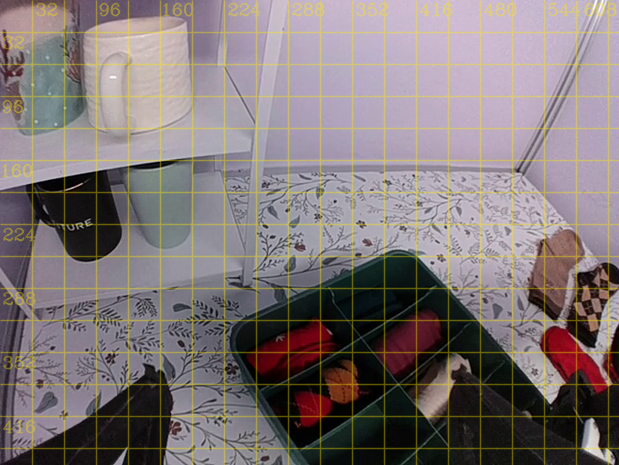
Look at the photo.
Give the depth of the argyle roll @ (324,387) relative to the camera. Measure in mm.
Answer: 269 mm.
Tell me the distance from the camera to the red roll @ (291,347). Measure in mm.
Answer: 300 mm.
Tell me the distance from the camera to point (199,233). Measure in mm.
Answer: 413 mm.
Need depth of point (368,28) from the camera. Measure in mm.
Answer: 464 mm.
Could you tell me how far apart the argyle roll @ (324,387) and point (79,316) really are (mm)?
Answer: 302 mm.
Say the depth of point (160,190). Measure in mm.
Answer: 312 mm.
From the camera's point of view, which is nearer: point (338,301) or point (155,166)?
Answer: Point (155,166).
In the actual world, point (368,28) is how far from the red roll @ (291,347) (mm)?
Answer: 481 mm.
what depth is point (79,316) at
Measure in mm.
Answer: 328 mm.
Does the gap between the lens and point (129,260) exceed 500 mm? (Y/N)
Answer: N.
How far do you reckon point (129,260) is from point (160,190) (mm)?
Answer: 114 mm.
